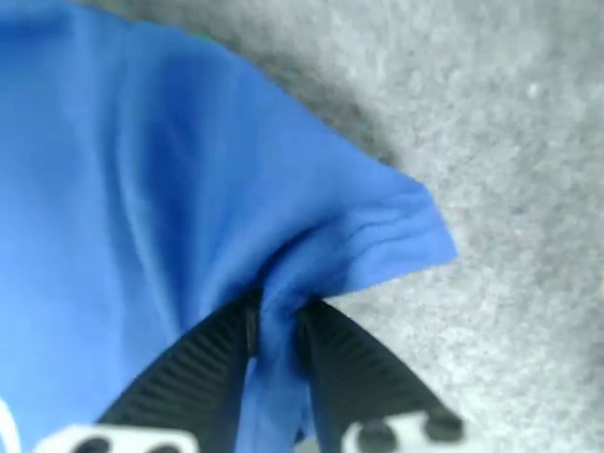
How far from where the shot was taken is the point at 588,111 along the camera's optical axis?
0.374 ft

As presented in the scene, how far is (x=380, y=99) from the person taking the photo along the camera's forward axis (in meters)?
0.11

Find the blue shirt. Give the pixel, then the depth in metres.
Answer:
[142, 189], 0.116 metres

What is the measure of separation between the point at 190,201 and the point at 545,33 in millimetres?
102

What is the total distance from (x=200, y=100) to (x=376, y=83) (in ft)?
0.15

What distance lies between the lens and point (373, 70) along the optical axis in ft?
0.36

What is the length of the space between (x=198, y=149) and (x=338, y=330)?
0.06 meters

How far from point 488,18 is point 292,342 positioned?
101 millimetres

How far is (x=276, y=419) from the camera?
0.457ft

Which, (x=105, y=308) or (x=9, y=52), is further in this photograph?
(x=105, y=308)

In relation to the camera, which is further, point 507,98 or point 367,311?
point 367,311

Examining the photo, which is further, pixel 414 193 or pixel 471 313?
pixel 471 313

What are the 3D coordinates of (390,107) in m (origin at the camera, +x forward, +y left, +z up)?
(0.114, -0.024, 0.032)

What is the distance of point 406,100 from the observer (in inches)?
4.47

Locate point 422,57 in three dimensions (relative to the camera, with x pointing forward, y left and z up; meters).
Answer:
(0.109, -0.031, 0.043)

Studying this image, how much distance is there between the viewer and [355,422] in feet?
0.27

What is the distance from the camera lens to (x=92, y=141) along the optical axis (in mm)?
112

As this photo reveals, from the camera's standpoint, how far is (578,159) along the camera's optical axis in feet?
0.39
